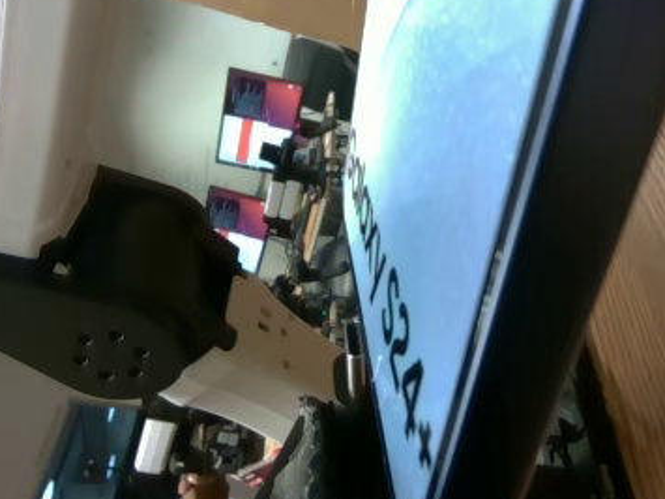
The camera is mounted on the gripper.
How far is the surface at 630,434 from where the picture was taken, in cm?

44.5 centimeters

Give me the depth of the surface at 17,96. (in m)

0.212 meters

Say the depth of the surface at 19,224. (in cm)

24.3 centimeters

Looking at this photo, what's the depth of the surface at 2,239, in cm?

24.6 centimeters

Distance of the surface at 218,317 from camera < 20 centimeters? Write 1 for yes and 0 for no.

0

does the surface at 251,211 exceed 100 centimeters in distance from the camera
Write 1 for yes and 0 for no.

1

